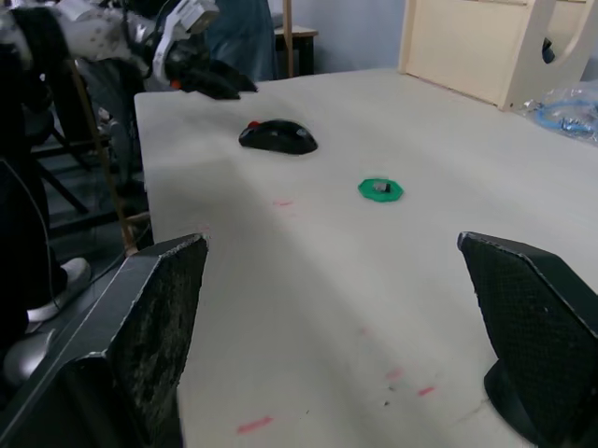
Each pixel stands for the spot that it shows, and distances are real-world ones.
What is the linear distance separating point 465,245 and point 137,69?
47.0cm

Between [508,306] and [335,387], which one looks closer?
[508,306]

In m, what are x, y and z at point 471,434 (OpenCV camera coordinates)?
(0.090, 0.112, 0.189)

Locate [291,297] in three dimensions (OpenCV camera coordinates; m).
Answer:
(-0.005, 0.057, 0.271)

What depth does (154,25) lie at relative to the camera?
427 millimetres

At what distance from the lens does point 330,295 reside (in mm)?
272

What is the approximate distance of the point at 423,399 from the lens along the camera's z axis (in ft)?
0.675

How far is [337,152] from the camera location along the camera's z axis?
0.478m

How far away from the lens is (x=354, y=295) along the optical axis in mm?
271

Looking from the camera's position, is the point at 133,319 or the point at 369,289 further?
the point at 369,289

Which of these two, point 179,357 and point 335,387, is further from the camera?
point 335,387

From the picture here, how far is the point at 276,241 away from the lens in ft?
1.076

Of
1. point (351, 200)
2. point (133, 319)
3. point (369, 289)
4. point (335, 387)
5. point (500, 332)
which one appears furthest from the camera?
point (351, 200)

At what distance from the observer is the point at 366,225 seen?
1.120ft

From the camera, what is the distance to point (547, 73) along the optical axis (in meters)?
0.595

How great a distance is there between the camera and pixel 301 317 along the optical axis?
0.256m

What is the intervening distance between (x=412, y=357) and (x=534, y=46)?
0.572 meters

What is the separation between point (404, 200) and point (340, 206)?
0.218 ft

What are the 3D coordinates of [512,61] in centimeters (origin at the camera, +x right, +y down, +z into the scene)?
(34.1, -25.4, 57.7)

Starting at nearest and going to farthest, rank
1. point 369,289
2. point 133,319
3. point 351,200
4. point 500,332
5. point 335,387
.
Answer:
point 133,319
point 500,332
point 335,387
point 369,289
point 351,200

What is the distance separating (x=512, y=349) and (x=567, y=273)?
0.066 feet

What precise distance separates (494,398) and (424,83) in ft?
2.302
